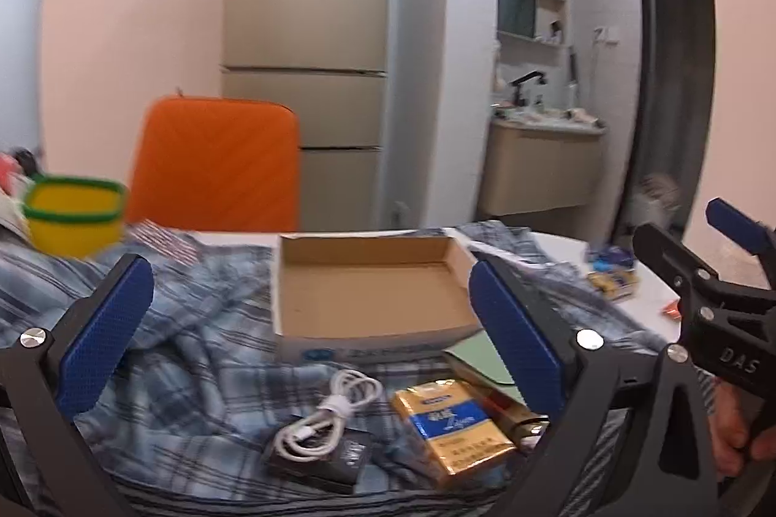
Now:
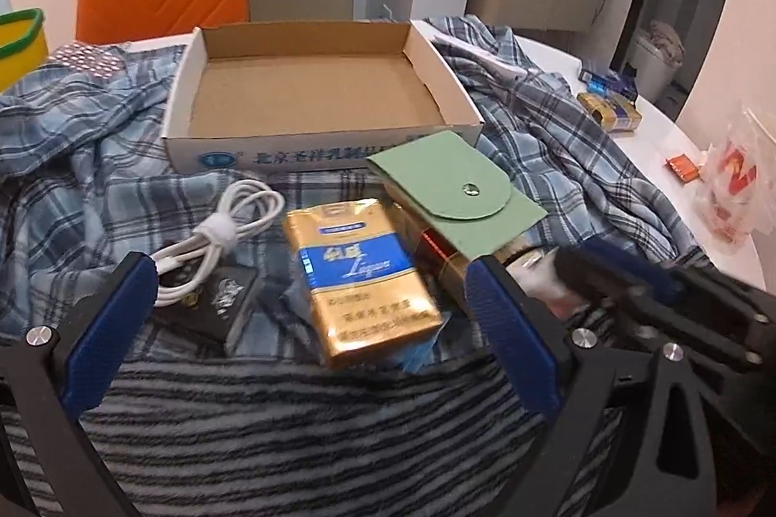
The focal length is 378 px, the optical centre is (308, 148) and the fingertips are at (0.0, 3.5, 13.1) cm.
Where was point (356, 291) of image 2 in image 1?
[456, 436]
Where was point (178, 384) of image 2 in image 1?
[334, 512]
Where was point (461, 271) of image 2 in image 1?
[515, 417]
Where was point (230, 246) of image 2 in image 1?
[348, 418]
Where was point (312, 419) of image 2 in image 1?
out of view
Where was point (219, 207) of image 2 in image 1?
[332, 391]
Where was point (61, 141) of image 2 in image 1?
[171, 323]
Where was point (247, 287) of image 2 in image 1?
[367, 446]
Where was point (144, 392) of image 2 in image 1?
out of view
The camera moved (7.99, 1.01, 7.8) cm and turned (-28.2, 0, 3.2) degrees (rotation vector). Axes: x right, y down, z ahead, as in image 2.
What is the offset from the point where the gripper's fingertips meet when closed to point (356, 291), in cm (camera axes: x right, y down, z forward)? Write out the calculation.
In image 1: (456, 436)
Lens distortion: too large to triangulate
Depth by eye ≈ 16.3 cm
Right of the camera ≈ 2.2 cm
Down from the camera ≈ 6.5 cm
From the fingertips = (right, down, depth) - fingertips = (2.2, 6.5, 16.3) - (0.0, 3.5, 13.1) = (2.2, 3.0, 3.2) cm
Between the fingers? no
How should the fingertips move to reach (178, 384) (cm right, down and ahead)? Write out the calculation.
In image 1: (334, 512)
Lens distortion: too large to triangulate
Depth by eye ≈ 13.1 cm
Right of the camera ≈ -5.6 cm
Down from the camera ≈ 10.1 cm
From the fingertips = (right, down, depth) - fingertips = (-5.6, 10.1, 13.1) - (0.0, 3.5, 13.1) = (-5.6, 6.6, 0.0) cm
Between the fingers? no
